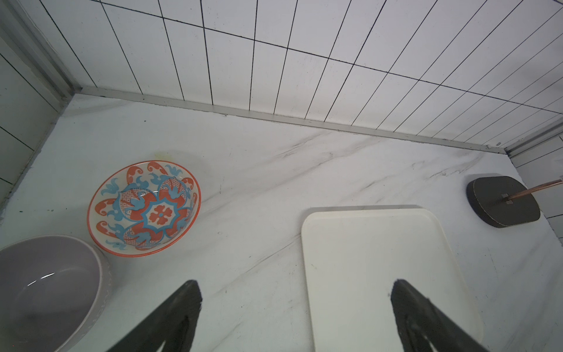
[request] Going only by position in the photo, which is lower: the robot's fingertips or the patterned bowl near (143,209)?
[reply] The robot's fingertips.
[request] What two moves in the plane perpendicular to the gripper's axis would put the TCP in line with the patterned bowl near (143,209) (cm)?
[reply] 21.0 cm left; 7.7 cm down.
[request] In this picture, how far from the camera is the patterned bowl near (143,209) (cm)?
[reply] Roughly 28.0 cm.
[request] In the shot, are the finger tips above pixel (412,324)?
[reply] Yes.
